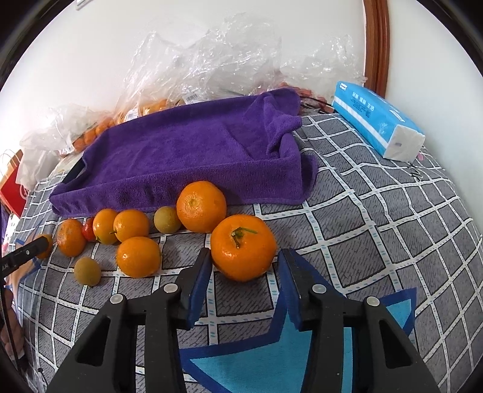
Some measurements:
The small red fruit located at (87, 232) to the blue tissue pack located at (389, 131), how far? A rough figure will do. Tell me briefly. I'd say 35 centimeters.
Measure the straight-line distance from the purple towel located at (238, 144) to the larger orange located at (244, 245). A rough figure will do. Tell me briefly. That's roughly 14 centimeters.
How wide should I open the fingers to get around the larger orange located at (244, 245)? A rough figure will do. Tell me briefly. Something like 4 centimeters.
Report the depth value at the blue tissue pack. A rough figure will do. Tell me briefly. Around 16 centimeters.
